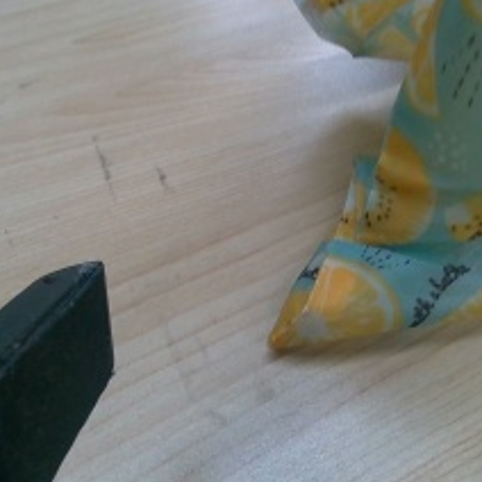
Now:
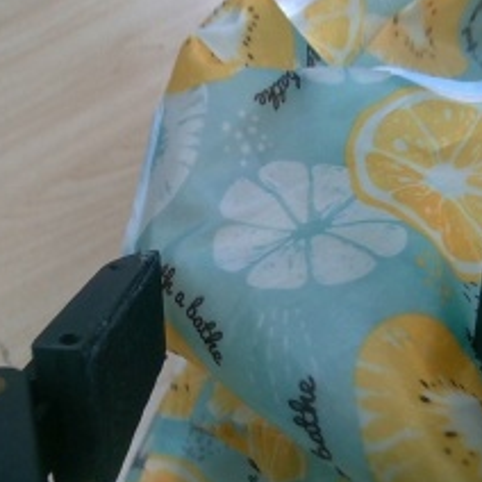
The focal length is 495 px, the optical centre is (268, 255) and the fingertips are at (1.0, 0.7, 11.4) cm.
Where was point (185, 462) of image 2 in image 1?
[364, 266]
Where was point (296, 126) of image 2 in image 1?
out of view
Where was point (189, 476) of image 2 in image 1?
[370, 278]
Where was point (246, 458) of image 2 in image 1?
[427, 276]
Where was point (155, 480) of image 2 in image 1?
[334, 275]
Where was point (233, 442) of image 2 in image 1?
[415, 259]
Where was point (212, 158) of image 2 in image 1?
out of view
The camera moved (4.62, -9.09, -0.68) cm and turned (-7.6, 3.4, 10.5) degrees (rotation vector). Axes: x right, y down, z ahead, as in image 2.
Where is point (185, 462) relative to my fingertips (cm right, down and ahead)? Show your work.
Match in image 1: (364, 266)
Lens distortion: small
Corrected for the turn = (364, 266) rotated by (7.6, -3.4, -10.5) degrees = (329, 186)
Disparity in y = 186 − 462 = -276 px
Pixels from centre = 186 − 255 = -69 px
Depth = (focal length × move down − pixels from centre × move ahead) / disparity = (495 × (-9.09) − (-69) × (-0.68)) / (-276) = (-4499.55 − 46.92) / (-276) = -4546.47 / (-276) = 16.5 cm
Right of the camera = (x − centre x) × depth / focal length = (185 − 268) × 16.5 / 495 = -2.8 cm
Down from the camera = (y − centre y) × depth / focal length = (462 − 255) × 16.5 / 495 = 6.9 cm
Offset = (right, down, depth) − fingertips = (-2.8, 6.9, 16.5) − (1.0, 0.7, 11.4) = (-3.8, 6.2, 5.1) cm
Would the fingertips close on that exact spot? no
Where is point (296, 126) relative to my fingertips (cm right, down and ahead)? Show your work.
Match in image 1: out of view, so can't triangulate
Depth ≈ 13.6 cm
Right of the camera = (x − centre x) × depth / focal length = (296 − 268) × 13.6 / 495 = 0.8 cm
Down from the camera = (y − centre y) × depth / focal length = (126 − 255) × 13.6 / 495 = -3.5 cm
Offset = (right, down, depth) − fingertips = (0.8, -3.5, 13.6) − (1.0, 0.7, 11.4) = (-0.2, -4.2, 2.2) cm
Would the fingertips close on that exact spot? no
